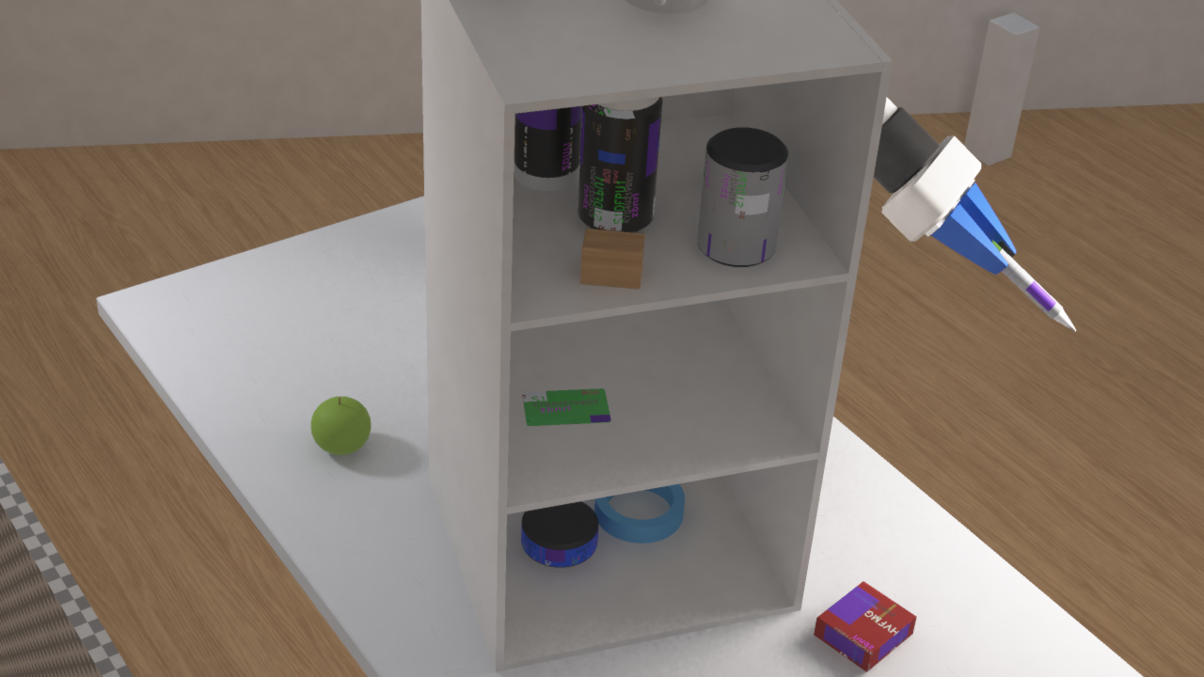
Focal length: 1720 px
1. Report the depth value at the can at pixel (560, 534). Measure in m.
1.87
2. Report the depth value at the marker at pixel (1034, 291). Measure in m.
1.88
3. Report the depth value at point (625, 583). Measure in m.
1.87
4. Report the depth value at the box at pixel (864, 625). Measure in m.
1.81
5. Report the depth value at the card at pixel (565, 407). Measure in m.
1.76
